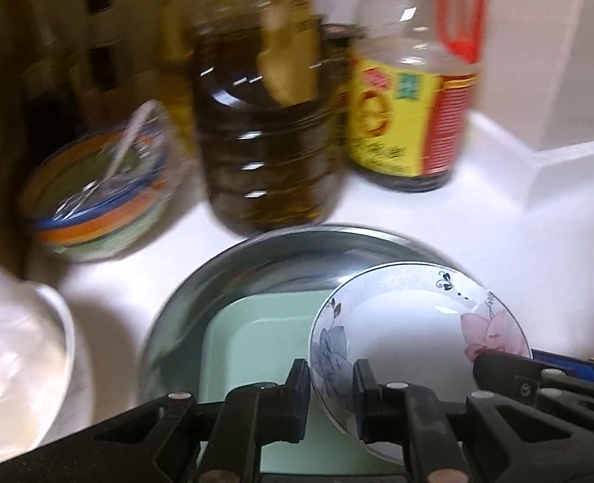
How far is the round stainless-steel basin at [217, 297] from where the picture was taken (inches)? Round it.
10 in
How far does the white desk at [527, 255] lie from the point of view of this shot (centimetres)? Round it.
29 cm
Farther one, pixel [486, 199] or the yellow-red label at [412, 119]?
pixel [486, 199]
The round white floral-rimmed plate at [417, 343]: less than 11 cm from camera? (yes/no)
no
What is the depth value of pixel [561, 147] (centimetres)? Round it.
32 cm
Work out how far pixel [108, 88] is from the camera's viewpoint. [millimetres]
377 mm
